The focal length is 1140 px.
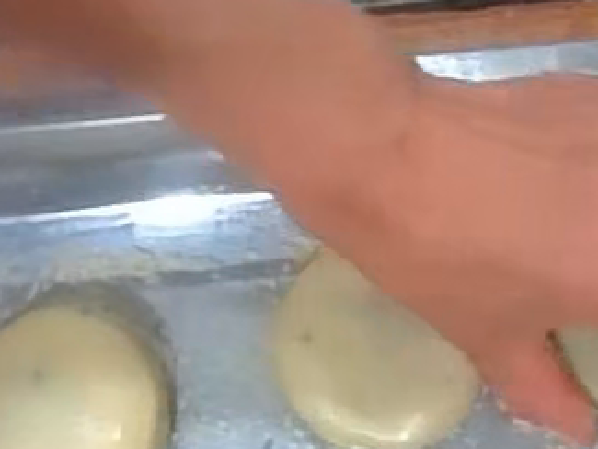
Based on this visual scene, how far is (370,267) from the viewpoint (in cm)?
27.6

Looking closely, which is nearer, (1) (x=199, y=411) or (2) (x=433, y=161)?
(2) (x=433, y=161)

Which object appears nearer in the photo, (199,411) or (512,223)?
(512,223)

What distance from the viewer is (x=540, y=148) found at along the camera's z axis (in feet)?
0.89

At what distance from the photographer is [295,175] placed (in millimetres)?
263

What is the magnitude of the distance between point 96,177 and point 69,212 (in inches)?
0.65

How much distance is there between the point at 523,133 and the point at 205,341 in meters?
0.13

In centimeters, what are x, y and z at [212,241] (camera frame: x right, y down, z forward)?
(-2.6, 0.6, 35.3)

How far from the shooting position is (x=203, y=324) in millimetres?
349

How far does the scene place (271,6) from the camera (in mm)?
249

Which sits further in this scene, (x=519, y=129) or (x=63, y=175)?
(x=63, y=175)

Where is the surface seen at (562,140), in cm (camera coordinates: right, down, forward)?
(6.5, -2.1, 27.6)

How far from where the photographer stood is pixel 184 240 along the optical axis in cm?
35.4

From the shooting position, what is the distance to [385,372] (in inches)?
12.63

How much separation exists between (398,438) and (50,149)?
130 millimetres

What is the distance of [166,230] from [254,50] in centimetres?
11.9

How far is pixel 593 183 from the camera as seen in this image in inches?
10.63

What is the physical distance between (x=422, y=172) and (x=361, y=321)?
0.07m

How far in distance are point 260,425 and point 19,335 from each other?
0.07 m

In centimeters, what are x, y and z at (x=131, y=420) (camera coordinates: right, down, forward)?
(-4.7, 5.6, 32.7)

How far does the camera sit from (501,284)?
274mm
